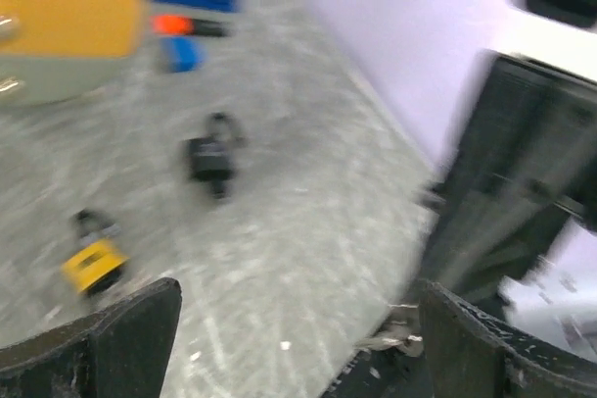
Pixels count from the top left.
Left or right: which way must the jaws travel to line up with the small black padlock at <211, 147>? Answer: left
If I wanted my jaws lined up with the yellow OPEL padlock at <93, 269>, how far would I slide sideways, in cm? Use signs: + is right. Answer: -21.0
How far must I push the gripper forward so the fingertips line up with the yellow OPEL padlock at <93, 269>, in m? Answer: 0.150
